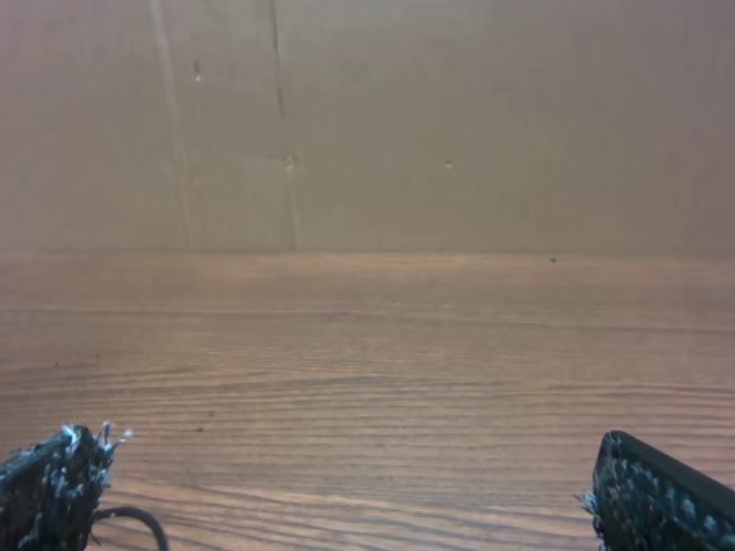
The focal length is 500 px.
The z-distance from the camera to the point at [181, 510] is 30 cm.
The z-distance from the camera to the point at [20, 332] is 50 cm.
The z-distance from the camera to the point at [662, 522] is 8 cm.
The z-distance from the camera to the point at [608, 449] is 9 cm.
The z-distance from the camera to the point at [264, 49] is 56 cm.
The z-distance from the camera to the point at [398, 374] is 41 cm.
